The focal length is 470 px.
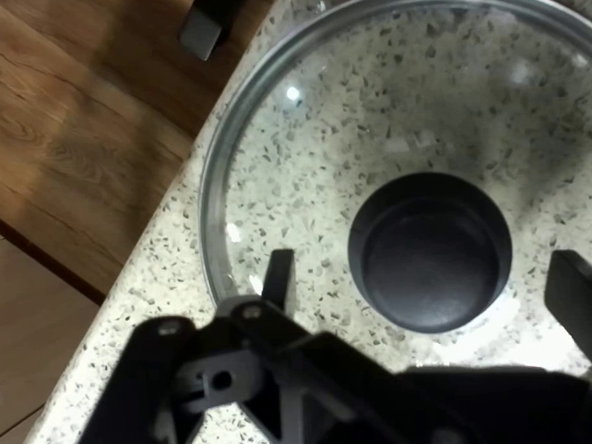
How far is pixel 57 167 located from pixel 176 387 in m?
1.306

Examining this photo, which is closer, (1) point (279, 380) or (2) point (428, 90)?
(1) point (279, 380)

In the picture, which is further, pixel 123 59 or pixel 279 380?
pixel 123 59

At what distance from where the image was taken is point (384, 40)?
7.28 inches

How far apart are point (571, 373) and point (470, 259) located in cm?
9.8

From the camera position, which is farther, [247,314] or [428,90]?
[428,90]

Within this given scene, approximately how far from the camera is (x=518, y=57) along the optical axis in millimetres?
173

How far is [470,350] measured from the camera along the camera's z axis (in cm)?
19.7

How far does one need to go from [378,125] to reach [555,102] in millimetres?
68

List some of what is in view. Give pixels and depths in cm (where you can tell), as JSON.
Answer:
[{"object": "round glass lid", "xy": [320, 150]}, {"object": "speckled counter", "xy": [147, 286], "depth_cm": 23.4}]

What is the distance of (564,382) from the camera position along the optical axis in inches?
3.54

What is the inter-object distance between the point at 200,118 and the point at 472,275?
3.462ft

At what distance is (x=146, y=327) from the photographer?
0.109 m

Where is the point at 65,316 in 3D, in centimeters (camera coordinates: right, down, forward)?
(-51.6, 21.4, 110.7)

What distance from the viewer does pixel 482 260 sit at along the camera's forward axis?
0.138 metres

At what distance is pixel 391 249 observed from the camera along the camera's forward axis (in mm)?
144

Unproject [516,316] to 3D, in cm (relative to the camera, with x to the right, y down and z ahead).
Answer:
(9.3, 4.0, 19.0)

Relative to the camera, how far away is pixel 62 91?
1212mm
